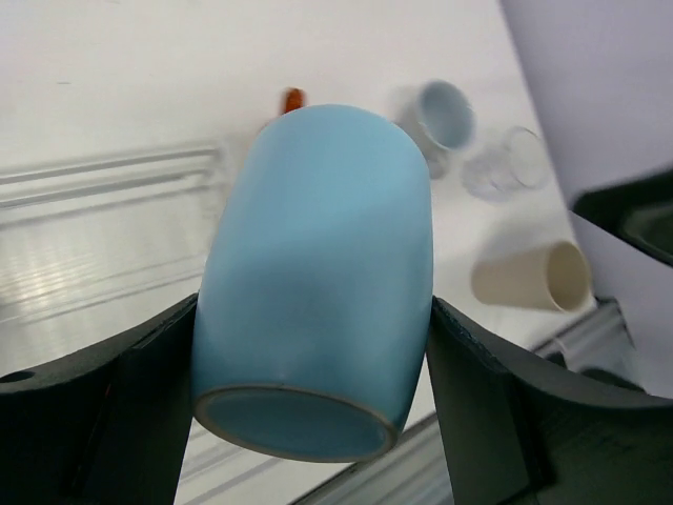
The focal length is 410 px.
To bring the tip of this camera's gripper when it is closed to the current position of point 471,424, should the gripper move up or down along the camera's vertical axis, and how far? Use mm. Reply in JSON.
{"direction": "down", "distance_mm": 24}

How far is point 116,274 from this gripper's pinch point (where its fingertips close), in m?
0.312

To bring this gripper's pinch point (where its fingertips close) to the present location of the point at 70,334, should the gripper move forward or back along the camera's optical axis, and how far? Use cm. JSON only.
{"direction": "forward", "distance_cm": 21.6}

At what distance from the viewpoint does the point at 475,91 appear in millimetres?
643

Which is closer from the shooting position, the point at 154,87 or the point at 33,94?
the point at 33,94

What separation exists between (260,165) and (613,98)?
0.712 meters

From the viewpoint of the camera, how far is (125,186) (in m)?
0.400

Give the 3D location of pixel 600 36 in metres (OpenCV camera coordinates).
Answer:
(0.409, -0.337, 0.626)

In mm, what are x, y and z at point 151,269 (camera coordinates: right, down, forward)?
(-179, 14, 402)

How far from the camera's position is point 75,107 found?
15.29 inches

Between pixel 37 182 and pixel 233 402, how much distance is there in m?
0.372

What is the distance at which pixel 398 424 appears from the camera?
0.106 meters

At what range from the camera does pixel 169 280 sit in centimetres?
40.8

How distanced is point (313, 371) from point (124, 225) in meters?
0.365

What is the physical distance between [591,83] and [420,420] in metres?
0.590

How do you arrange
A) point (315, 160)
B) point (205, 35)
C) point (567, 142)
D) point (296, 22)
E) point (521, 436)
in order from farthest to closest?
point (567, 142) > point (296, 22) > point (205, 35) > point (315, 160) > point (521, 436)

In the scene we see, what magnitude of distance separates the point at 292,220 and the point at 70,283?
0.346 m

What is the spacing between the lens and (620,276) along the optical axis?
0.711m

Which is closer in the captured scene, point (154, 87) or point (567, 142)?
point (154, 87)

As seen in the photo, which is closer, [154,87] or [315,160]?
[315,160]

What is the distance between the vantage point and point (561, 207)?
704 millimetres

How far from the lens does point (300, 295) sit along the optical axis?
0.102 m

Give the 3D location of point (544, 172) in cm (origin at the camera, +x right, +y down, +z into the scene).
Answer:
(28.4, -11.3, 55.6)

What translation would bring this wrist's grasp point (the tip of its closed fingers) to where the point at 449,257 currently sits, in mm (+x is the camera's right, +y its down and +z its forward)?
(166, -15, 424)

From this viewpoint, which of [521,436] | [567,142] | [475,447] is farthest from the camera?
[567,142]

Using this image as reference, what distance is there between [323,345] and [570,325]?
0.707m

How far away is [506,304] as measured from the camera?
544mm
